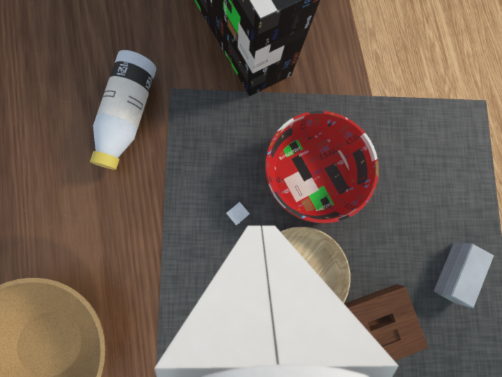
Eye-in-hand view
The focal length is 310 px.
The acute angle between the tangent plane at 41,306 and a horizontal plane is 38°.
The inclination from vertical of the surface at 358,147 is 14°.
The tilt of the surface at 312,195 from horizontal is 0°.
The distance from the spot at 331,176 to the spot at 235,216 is 136mm.
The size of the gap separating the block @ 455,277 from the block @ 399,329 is 42mm.
